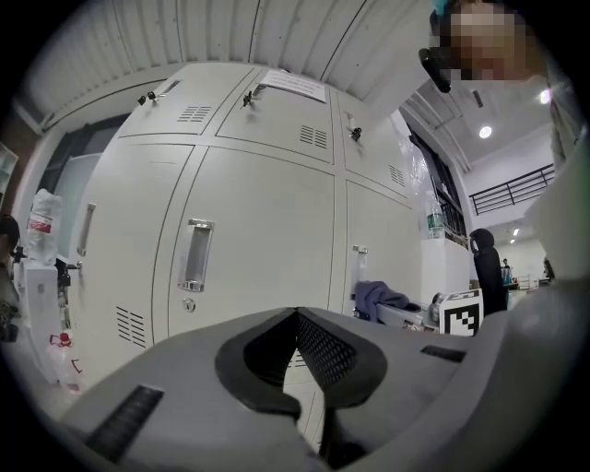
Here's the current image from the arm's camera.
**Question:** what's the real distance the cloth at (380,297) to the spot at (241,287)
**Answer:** Taking depth into account, the cloth at (380,297) and the spot at (241,287) are 23.4 cm apart.

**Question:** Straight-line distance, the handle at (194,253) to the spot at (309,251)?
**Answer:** The direct distance between the handle at (194,253) and the spot at (309,251) works out to 18.3 cm.

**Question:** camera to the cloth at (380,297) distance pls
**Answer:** In this image, the depth of the cloth at (380,297) is roughly 21.3 cm.

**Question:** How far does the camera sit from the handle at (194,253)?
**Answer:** The camera's distance to the handle at (194,253) comes out to 18.2 cm.

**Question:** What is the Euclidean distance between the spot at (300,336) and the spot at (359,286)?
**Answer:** The distance of the spot at (300,336) from the spot at (359,286) is about 19.4 cm.

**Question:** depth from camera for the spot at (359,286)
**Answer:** The range from the camera to the spot at (359,286) is 24.7 cm.

